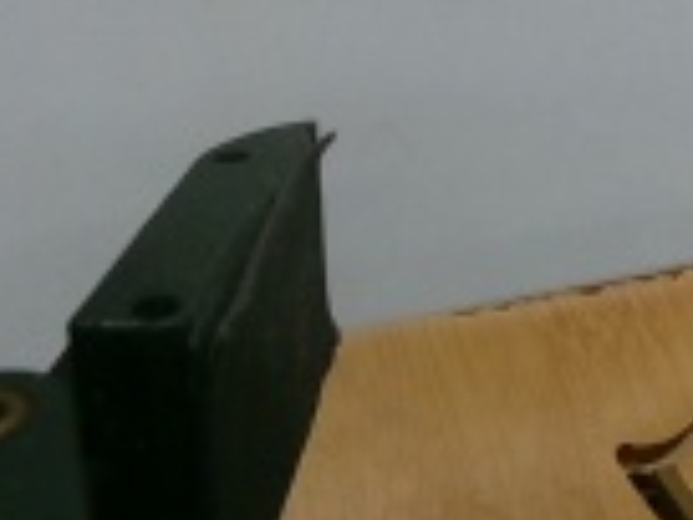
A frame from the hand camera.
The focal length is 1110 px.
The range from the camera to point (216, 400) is 0.075 m.
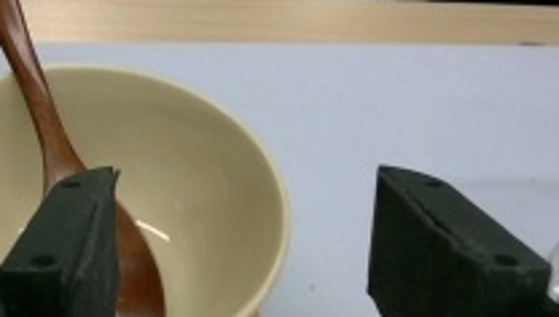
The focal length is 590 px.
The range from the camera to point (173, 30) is 0.401 m.
